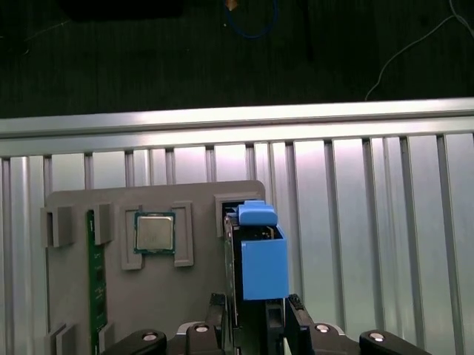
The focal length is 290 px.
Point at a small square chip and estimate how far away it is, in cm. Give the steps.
Position in the image: (153, 225)
Opposite edges: (154, 212), (154, 253)
Apparent span = 253 - 212 = 41 px
Physical span ≈ 3.7 cm
Distance = focal length · physical span / apparent span = 290 · 3.7 / 41 = 26.2 cm
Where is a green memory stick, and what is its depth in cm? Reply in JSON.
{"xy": [98, 296], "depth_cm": 25.6}
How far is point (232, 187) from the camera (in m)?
0.28
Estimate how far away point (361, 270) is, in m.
0.29
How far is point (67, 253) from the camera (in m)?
0.27
